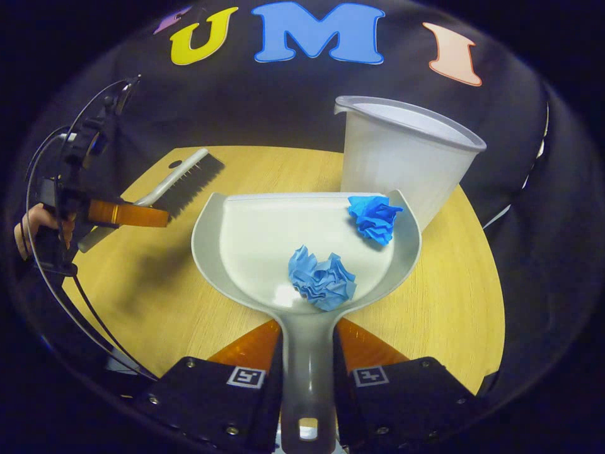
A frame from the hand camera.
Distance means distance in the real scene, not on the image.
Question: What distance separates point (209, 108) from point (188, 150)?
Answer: Around 20.6 centimetres

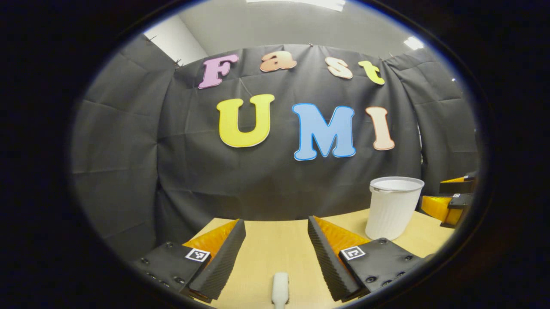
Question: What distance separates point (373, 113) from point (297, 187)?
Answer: Around 58.7 centimetres

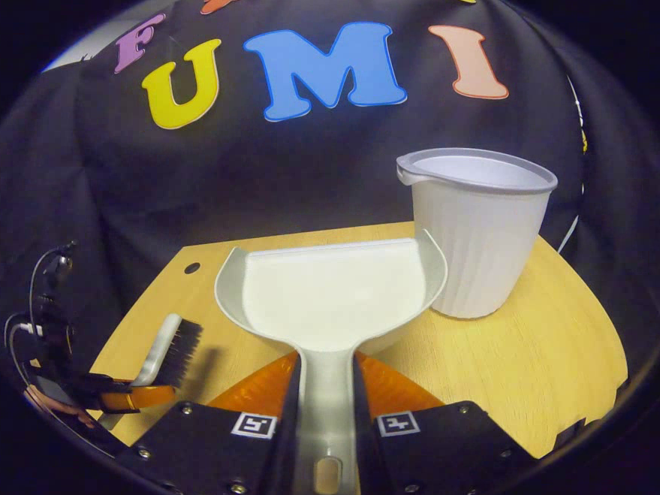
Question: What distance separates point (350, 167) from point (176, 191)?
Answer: Around 49.1 centimetres

